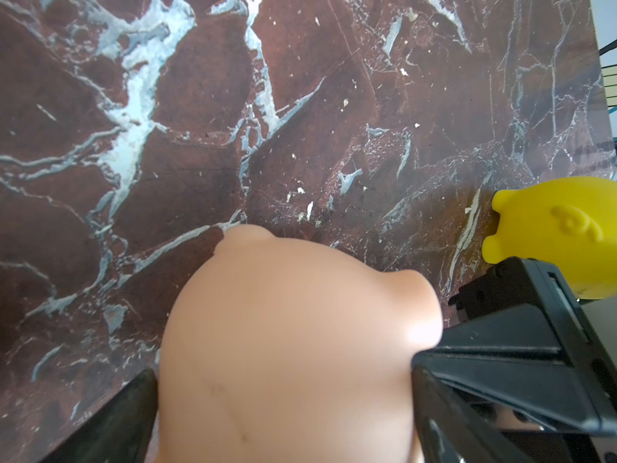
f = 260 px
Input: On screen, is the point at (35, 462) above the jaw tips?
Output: No
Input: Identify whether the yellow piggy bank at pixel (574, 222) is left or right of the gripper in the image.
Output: Right
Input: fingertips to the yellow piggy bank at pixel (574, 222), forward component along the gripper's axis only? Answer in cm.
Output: 11.6 centimetres
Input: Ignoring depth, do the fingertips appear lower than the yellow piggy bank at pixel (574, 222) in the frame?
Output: Yes
